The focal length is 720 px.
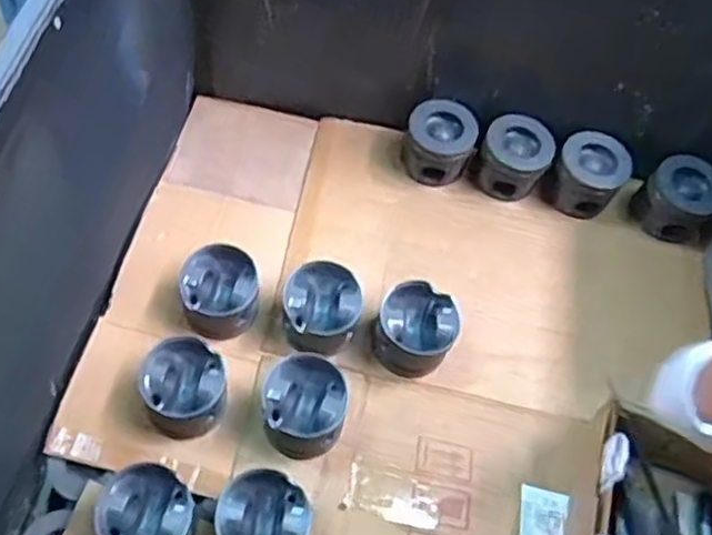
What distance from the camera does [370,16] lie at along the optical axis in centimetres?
84.2

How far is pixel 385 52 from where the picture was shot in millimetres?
883

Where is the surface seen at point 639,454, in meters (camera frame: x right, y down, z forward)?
(0.292, 0.193, 0.781)

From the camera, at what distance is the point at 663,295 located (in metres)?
0.919

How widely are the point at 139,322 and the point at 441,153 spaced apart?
1.384ft

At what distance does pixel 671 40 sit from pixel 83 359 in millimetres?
749

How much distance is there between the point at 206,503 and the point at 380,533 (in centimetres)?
18.0

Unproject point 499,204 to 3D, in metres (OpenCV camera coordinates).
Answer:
(0.187, -0.083, 0.958)

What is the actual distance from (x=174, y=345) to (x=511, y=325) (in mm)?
399

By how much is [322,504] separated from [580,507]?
0.891 feet

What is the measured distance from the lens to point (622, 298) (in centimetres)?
91.8

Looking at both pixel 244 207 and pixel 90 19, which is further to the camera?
pixel 244 207

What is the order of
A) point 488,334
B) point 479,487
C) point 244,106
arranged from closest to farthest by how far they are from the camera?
point 479,487 < point 488,334 < point 244,106

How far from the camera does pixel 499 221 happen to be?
951mm

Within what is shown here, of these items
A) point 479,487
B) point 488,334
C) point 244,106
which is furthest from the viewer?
point 244,106

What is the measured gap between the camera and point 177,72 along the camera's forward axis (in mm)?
870

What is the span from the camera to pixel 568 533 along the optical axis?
0.776 m

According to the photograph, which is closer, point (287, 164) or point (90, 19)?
point (90, 19)

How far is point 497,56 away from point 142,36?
42.6cm

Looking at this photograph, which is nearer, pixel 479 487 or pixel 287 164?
pixel 479 487

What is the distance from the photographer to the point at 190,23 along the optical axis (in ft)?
2.745

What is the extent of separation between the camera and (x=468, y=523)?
0.759 meters

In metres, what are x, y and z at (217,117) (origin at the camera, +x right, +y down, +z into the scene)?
(-0.196, -0.212, 0.991)
